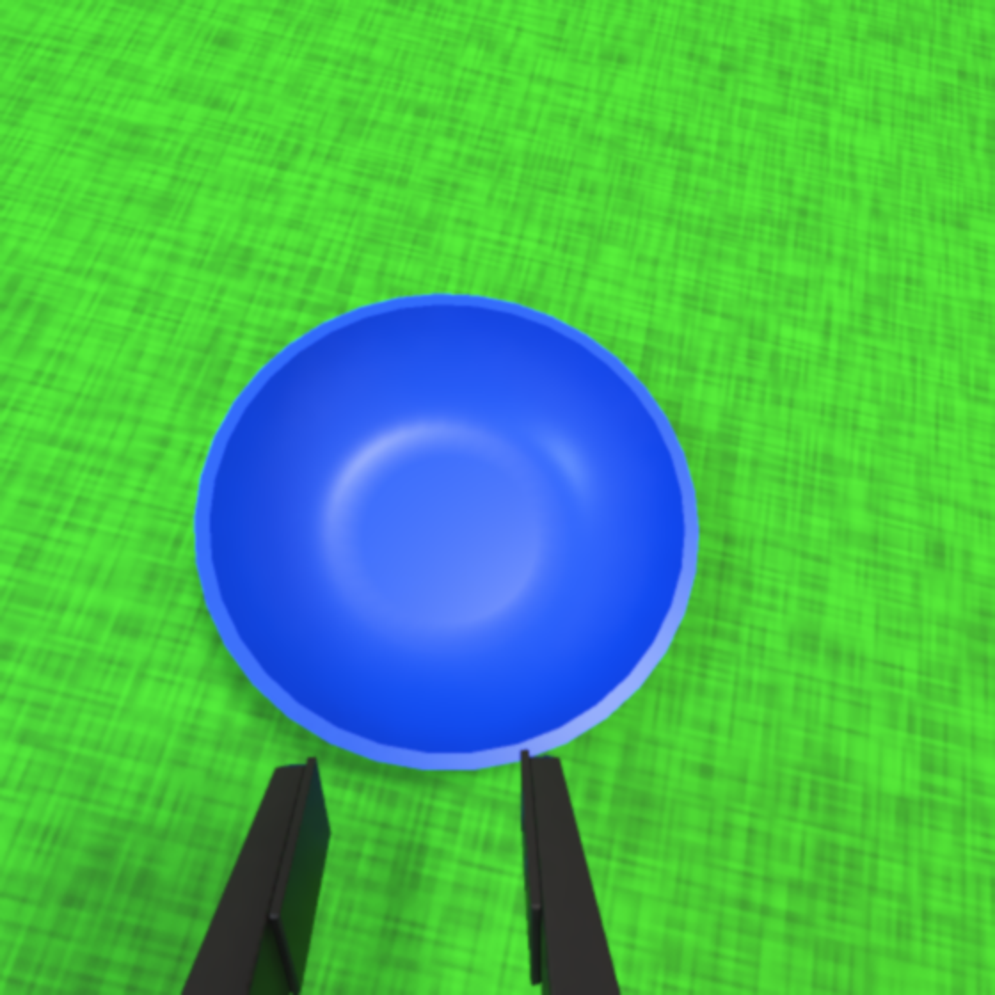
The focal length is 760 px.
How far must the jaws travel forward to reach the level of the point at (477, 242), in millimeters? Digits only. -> 160
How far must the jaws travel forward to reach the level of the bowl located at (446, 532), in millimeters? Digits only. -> 88
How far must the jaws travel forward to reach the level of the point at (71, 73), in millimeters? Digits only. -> 197
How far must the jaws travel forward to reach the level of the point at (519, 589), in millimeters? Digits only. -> 78
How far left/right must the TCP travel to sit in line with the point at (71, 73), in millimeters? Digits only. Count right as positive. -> -114
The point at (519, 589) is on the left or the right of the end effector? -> right
